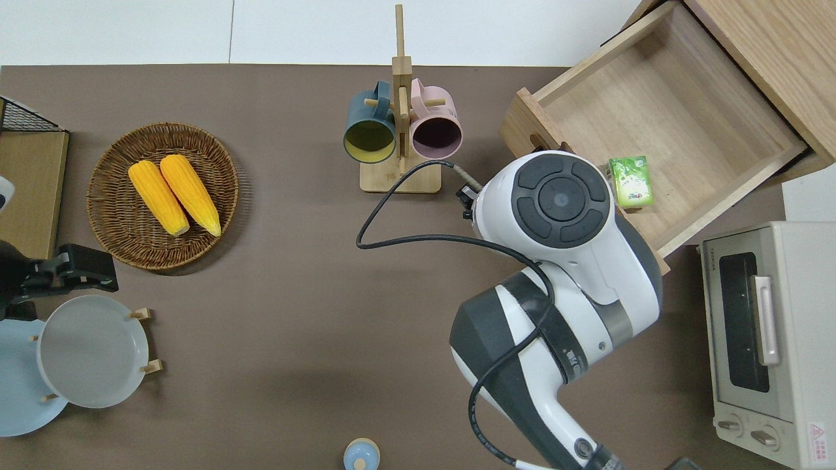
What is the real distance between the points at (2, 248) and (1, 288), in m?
0.04
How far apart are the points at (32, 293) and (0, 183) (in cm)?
12.7
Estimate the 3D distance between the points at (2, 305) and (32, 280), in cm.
3.2
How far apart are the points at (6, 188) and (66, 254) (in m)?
0.09
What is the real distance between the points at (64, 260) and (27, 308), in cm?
13.8
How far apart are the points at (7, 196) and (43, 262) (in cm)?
8.9
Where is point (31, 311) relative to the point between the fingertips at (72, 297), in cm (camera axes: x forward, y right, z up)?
-1.0, -3.8, -1.5
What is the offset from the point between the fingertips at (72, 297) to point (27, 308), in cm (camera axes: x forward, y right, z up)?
-1.5, -3.9, -1.0
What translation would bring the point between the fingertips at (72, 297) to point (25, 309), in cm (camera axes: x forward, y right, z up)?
-1.7, -3.8, -1.1
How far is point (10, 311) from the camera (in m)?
0.47
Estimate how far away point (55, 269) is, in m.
0.43
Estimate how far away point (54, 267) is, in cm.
42.1
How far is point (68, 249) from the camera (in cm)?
42.7
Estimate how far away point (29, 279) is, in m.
0.41
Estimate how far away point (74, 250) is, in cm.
43.0
